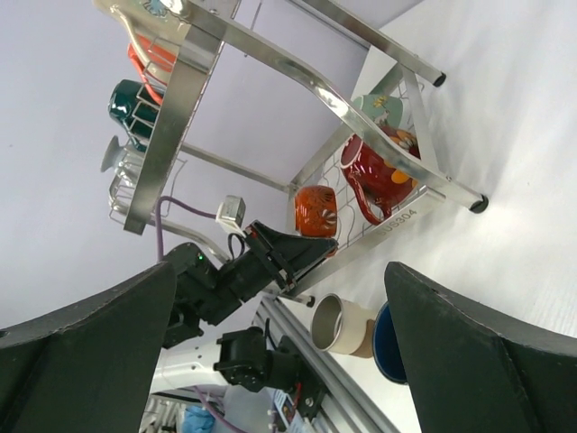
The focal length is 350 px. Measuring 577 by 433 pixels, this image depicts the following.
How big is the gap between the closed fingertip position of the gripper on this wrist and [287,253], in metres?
0.340

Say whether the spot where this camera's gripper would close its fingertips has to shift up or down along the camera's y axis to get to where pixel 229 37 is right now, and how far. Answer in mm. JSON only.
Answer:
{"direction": "up", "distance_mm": 194}

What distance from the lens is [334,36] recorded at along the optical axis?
3.005 feet

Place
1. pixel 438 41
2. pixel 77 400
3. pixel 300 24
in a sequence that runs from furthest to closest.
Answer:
pixel 300 24, pixel 438 41, pixel 77 400

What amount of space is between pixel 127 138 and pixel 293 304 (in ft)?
1.703

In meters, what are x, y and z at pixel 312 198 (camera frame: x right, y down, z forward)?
(0.034, -0.030, 0.499)

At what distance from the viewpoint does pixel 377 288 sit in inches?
21.20

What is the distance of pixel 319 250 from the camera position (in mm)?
493

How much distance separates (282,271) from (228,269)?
0.073 m

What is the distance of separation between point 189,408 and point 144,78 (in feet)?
2.820

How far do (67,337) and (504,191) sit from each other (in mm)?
440

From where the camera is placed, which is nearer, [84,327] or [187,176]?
[84,327]

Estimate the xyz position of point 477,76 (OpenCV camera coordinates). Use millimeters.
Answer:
(272, -206, 503)

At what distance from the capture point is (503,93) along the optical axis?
17.72 inches

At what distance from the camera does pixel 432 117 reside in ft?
1.858

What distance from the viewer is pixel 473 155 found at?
458 mm

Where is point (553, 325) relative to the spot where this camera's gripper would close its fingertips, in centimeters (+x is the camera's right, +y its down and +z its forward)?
(23.7, 7.3, 15.9)

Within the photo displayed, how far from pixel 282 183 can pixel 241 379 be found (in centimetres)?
41.8

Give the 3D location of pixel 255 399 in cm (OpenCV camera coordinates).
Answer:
(-7.2, 39.4, 76.9)

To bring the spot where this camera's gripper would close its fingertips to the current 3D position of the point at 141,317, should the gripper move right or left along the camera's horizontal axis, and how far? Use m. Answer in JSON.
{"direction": "left", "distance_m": 0.043}

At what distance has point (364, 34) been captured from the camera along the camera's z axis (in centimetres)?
52.5

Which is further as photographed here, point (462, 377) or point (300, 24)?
point (300, 24)

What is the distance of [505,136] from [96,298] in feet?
1.541

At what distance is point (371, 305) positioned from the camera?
1.758ft

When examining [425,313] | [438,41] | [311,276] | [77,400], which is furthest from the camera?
[438,41]

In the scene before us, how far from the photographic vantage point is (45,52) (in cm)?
70.1

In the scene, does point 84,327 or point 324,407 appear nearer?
point 84,327
